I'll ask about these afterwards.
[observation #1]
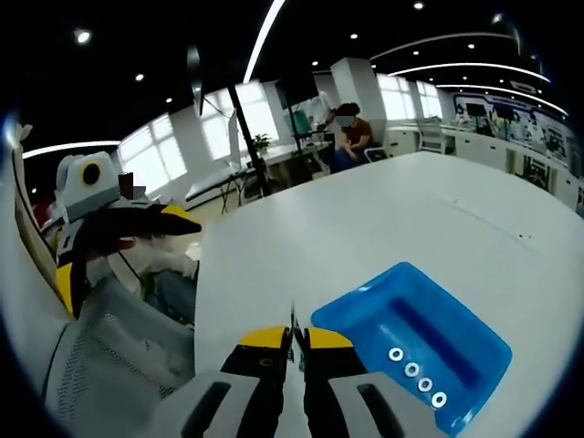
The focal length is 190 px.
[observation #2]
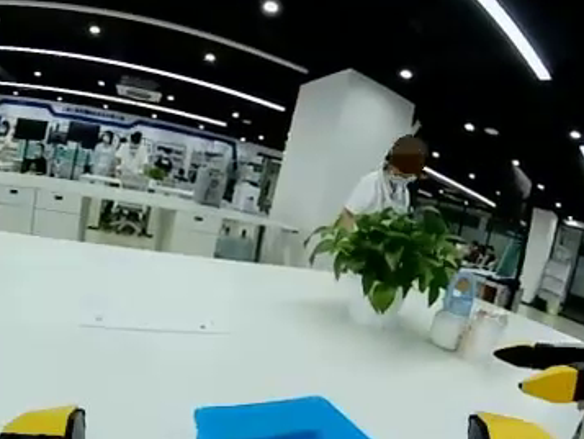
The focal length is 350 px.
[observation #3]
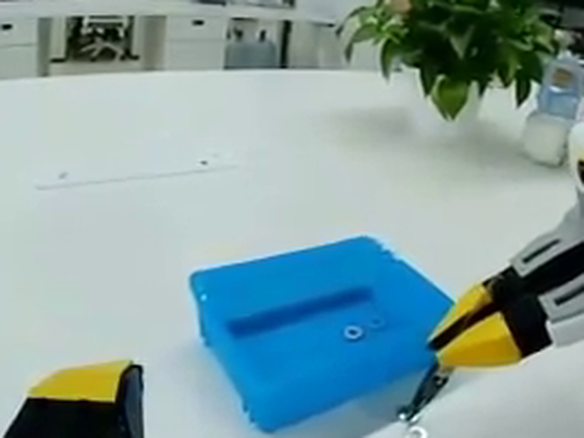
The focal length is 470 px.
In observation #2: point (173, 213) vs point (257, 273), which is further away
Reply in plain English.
Point (173, 213) is the farther one.
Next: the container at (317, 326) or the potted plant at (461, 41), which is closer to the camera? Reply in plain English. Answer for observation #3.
The container is closer to the camera.
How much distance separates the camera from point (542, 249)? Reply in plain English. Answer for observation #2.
4.53 m.
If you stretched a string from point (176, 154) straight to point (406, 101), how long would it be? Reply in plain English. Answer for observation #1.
6.12 m or so.
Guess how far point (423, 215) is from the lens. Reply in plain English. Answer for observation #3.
I'd estimate 0.56 m.
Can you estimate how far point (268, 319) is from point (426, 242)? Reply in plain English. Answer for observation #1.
roughly 0.28 m
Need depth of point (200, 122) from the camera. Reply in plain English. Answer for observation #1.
Somewhere near 3.29 m.
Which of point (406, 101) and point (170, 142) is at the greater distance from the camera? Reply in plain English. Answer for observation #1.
It would be point (406, 101).
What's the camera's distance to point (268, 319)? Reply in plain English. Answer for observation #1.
Around 0.23 m.
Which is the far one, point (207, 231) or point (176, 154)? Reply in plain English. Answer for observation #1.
Point (176, 154) is deeper.
